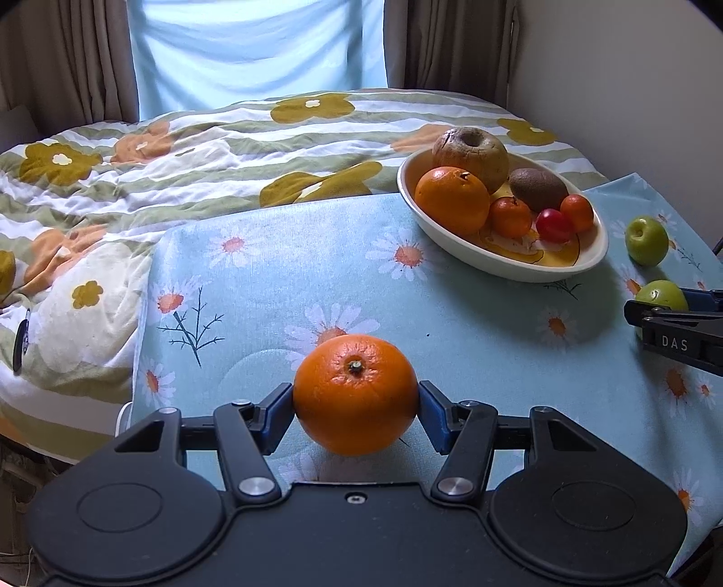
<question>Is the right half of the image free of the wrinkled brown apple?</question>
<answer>no</answer>
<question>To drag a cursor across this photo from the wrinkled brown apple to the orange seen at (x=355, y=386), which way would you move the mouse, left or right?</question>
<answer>left</answer>
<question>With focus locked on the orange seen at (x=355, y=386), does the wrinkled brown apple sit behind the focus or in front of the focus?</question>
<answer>behind the focus</answer>
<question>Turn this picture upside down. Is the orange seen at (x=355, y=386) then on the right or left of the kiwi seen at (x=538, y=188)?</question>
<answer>right</answer>
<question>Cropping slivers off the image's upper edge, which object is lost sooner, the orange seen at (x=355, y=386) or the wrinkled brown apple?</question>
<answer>the wrinkled brown apple</answer>
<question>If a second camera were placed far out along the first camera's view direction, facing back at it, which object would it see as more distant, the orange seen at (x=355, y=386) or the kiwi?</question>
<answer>the orange</answer>
